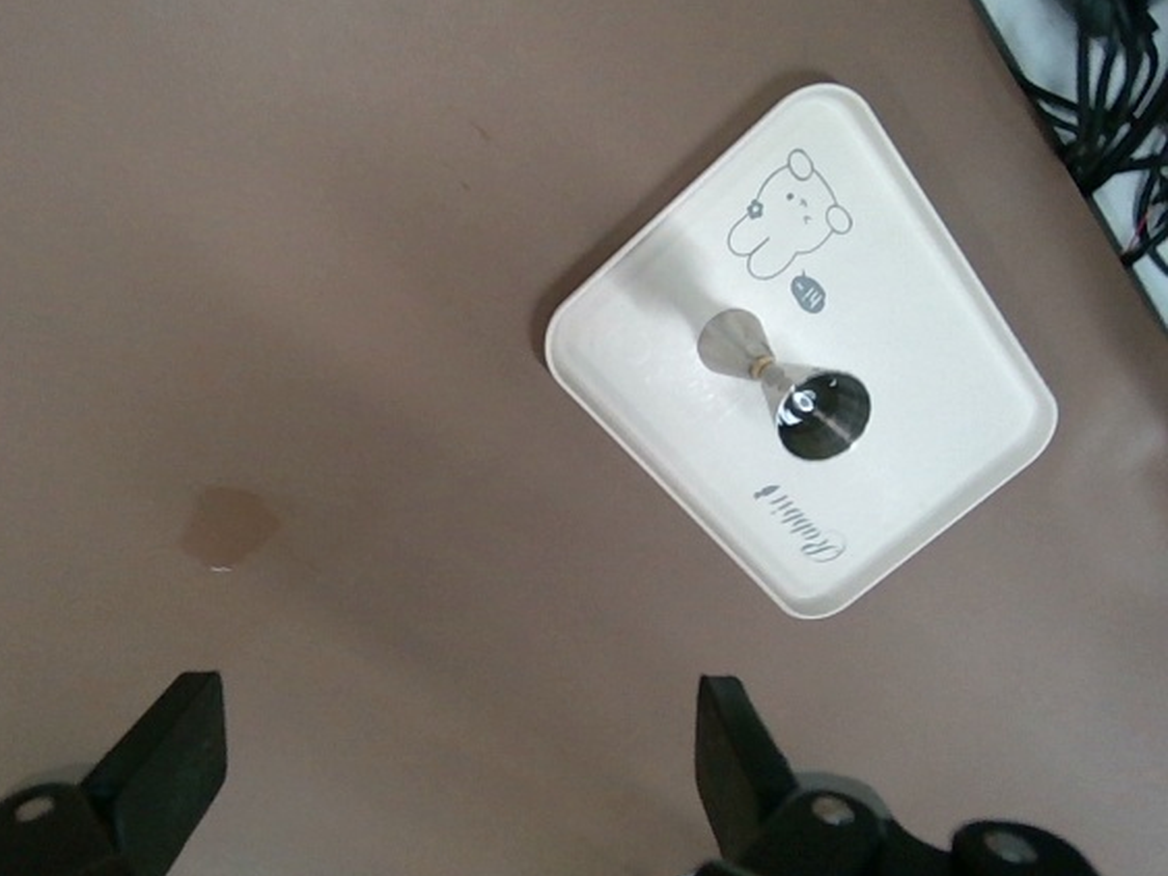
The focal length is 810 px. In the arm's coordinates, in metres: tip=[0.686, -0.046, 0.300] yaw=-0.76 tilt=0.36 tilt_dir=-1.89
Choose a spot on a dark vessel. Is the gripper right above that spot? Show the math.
Dark vessel: at (814, 412)
Spot straight below the gripper: (402, 312)
Offset right in the picture ≈ 0.185 m
Offset up in the picture ≈ -0.027 m
Picture right, in the arm's axes = (cos(yaw), sin(yaw)) = (cos(-0.76), sin(-0.76)) = (0.725, -0.689)
Picture up, in the arm's axes = (-sin(yaw), cos(yaw)) = (0.689, 0.725)
Move = offset right · picture right + offset up · picture up = 0.185 · (0.725, -0.689) + (-0.027) · (0.689, 0.725) = (0.116, -0.147) m
Target = tip + move = (0.686, -0.046) + (0.116, -0.147) = (0.802, -0.193) m
Length of the move = √(0.116² + (-0.147)²) = 0.187 m
Lined up (within 0.02 m)? 0.187 ≥ 0.02, so no
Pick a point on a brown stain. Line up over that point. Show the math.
Brown stain: at (231, 526)
Spot straight below the gripper: (402, 312)
Offset right in the picture ≈ -0.112 m
Offset up in the picture ≈ -0.127 m
Picture right, in the arm's axes = (cos(yaw), sin(yaw)) = (cos(-0.76), sin(-0.76)) = (0.725, -0.689)
Picture up, in the arm's axes = (-sin(yaw), cos(yaw)) = (0.689, 0.725)
Move = offset right · picture right + offset up · picture up = -0.112 · (0.725, -0.689) + (-0.127) · (0.689, 0.725) = (-0.169, -0.015) m
Target = tip + move = (0.686, -0.046) + (-0.169, -0.015) = (0.517, -0.061) m
Length of the move = √((-0.169)² + (-0.015)²) = 0.170 m
Lined up already (within 0.02 m)? 0.170 ≥ 0.02, so no
